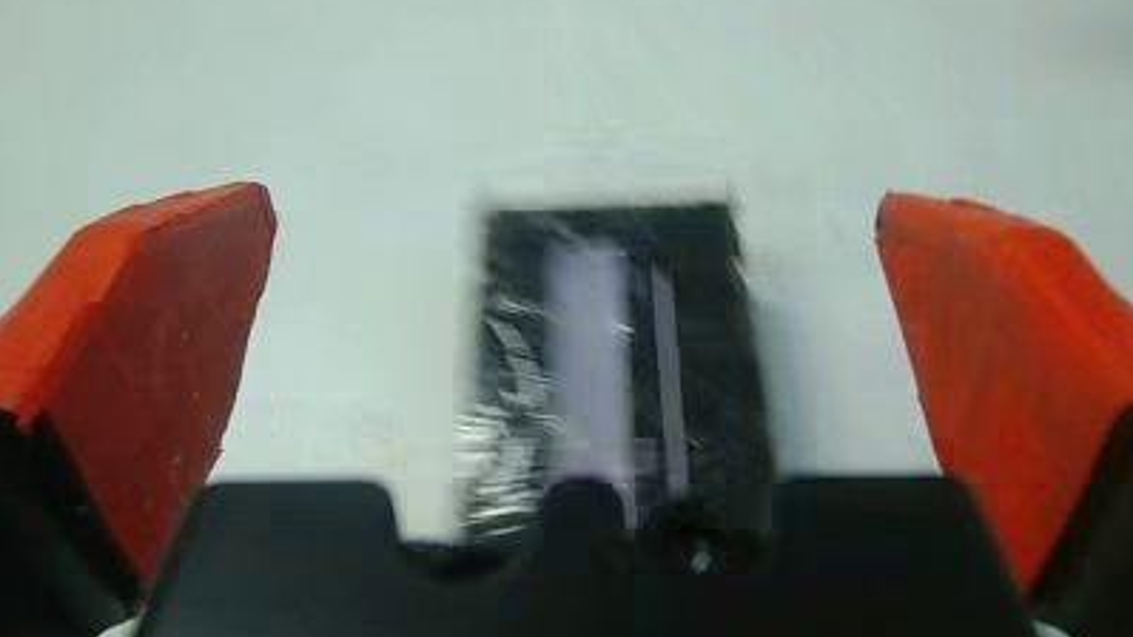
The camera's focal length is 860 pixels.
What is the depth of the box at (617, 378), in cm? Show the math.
Actual size ≈ 5.6 cm
Opposite edges: (473, 378), (758, 378)
Size in the image = 758 − 473 = 285 px
Depth = focal length × actual size ÷ size in the image = 860 × 5.6 ÷ 285 = 16.9 cm
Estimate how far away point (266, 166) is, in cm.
23.9
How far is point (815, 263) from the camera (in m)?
0.207
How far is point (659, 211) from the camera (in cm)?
19.2
